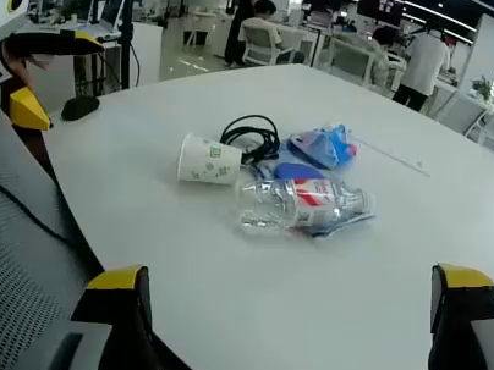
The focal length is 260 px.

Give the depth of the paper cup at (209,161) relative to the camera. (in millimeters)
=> 344 millimeters.
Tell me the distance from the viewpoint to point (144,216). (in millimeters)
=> 309 millimeters.
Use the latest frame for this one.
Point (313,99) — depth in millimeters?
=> 757 millimeters.
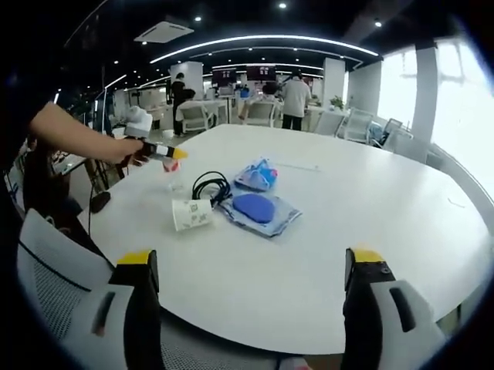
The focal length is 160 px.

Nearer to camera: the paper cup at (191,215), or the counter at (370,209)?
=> The paper cup.
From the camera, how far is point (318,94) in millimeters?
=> 4901 millimeters.
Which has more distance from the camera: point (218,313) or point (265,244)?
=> Point (265,244).
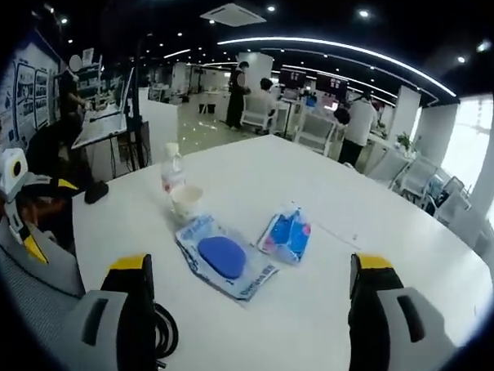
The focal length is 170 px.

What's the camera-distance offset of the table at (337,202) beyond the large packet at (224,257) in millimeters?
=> 241 millimeters.
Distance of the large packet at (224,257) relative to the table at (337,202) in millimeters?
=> 453 millimeters.
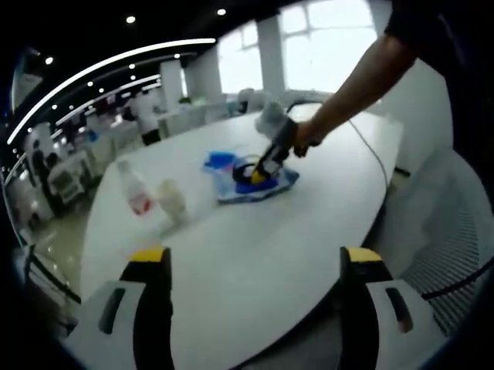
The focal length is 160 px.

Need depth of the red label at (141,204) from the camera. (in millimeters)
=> 259 millimeters.
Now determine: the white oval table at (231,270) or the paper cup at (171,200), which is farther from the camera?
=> The paper cup.
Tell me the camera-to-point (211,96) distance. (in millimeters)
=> 4768 millimeters.
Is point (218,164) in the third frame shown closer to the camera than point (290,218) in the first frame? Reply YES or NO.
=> NO.
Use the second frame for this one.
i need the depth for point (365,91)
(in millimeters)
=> 3558 millimeters.
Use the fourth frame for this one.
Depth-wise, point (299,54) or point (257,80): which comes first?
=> Point (299,54).
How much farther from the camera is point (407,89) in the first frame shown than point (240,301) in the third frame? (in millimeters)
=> 1999 millimeters.
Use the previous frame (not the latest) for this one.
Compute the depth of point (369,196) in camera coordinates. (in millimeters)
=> 635 millimeters.
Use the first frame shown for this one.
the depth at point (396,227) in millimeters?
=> 347 millimeters.
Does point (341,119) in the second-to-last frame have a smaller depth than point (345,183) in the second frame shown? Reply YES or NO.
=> NO.
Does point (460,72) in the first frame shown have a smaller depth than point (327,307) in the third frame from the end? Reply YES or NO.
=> NO.
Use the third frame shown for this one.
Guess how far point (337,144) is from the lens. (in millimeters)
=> 2578 millimeters.
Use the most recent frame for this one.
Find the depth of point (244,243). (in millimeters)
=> 278 millimeters.
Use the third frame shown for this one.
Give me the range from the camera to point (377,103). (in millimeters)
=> 3917 millimeters.
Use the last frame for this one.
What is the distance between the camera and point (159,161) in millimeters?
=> 659 millimeters.
